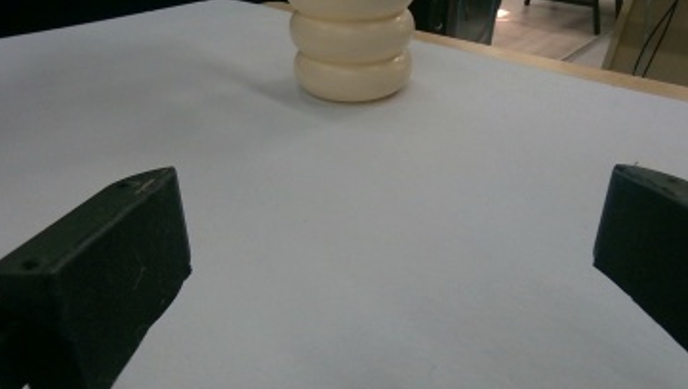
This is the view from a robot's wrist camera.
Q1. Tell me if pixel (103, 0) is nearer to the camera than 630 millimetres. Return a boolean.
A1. false

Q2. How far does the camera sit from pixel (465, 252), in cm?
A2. 19.8 centimetres from the camera.

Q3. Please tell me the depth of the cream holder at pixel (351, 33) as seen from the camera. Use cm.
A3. It's 30.3 centimetres away.

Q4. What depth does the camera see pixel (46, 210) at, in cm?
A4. Maybe 23.8 centimetres.

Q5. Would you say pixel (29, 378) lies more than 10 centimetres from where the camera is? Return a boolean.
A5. false

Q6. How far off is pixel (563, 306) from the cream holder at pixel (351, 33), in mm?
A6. Somewhere around 229 millimetres.

